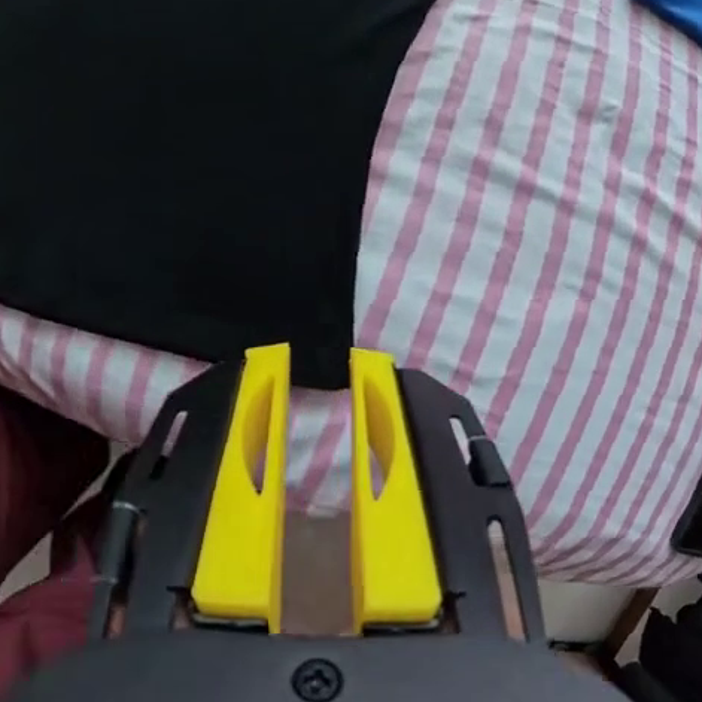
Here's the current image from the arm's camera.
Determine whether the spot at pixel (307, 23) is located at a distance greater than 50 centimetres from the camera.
No
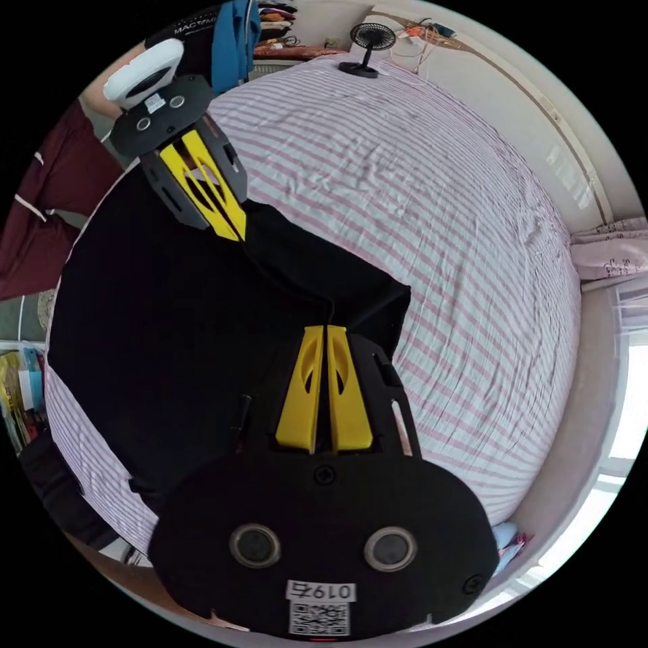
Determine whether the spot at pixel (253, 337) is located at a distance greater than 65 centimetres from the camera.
No
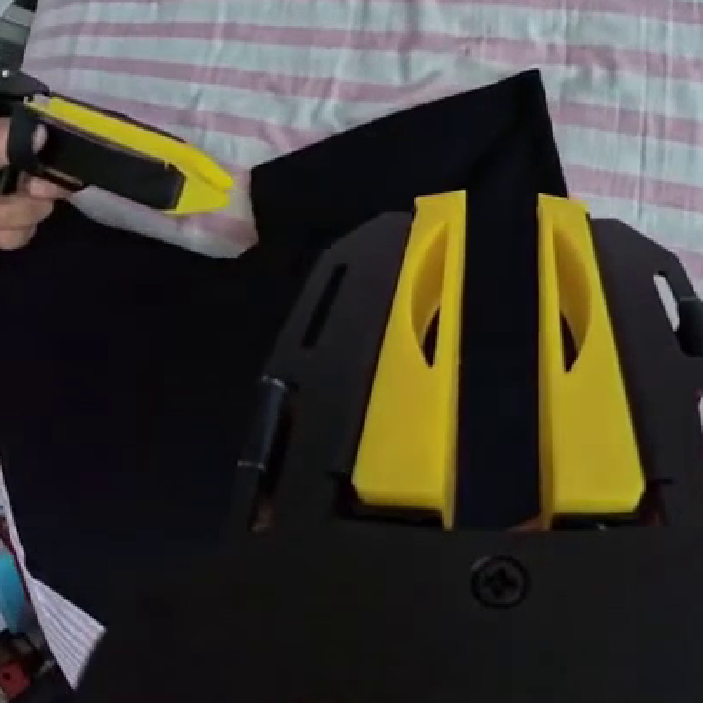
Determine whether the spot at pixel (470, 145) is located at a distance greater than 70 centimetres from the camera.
No
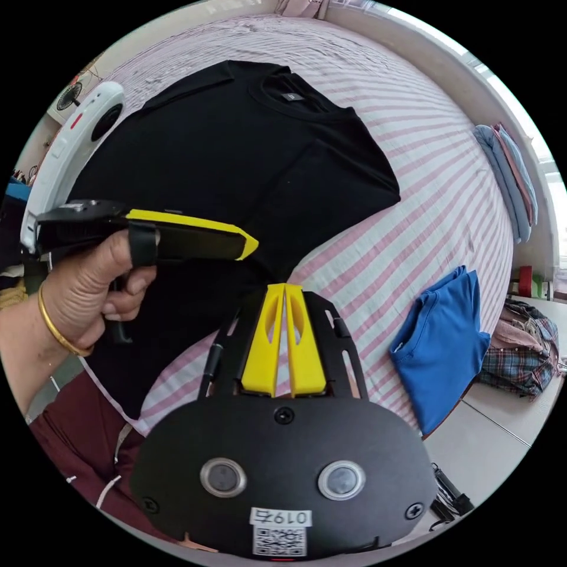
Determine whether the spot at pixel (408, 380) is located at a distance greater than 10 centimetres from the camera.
Yes
